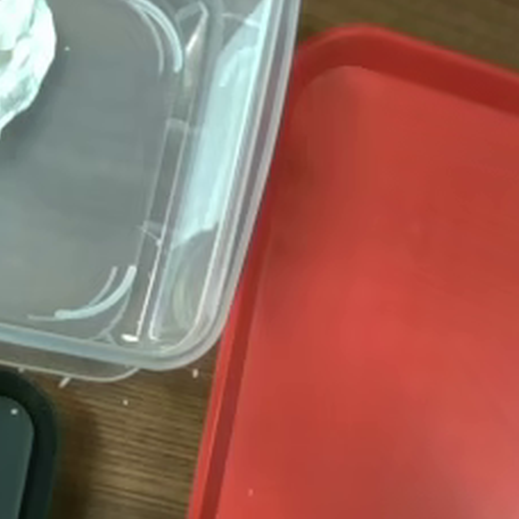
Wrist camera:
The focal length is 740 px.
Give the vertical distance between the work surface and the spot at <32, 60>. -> It's 0.022 metres up.
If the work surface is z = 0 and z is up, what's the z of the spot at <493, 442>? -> It's 0.000 metres up.
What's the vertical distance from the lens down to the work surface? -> The camera is at 0.313 metres.
